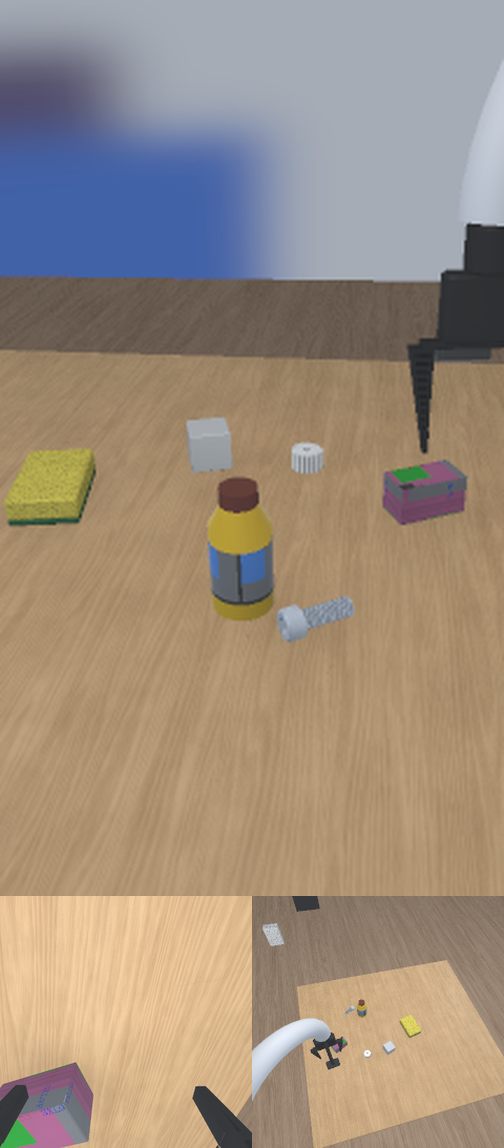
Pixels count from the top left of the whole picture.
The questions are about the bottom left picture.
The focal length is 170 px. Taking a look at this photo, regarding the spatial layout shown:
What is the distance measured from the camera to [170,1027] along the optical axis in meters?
0.120

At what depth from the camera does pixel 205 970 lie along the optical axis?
0.349 ft

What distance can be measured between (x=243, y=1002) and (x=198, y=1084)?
0.071m

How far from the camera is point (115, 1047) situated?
0.123 m

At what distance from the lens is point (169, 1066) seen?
0.135 meters

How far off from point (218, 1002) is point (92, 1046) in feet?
0.292

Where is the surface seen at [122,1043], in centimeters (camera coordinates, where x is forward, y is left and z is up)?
(12.2, 0.4, -1.6)

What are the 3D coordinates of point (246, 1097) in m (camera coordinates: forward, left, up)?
(0.154, -0.099, -0.063)

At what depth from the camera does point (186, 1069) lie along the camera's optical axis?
137 mm

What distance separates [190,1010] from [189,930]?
47 millimetres

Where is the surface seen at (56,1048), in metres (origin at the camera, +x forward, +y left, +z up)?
(0.119, 0.051, -0.019)

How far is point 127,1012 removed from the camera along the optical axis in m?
0.113

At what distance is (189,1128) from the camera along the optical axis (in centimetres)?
16.7

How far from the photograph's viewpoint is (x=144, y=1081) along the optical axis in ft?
0.454

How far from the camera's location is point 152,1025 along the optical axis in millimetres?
118
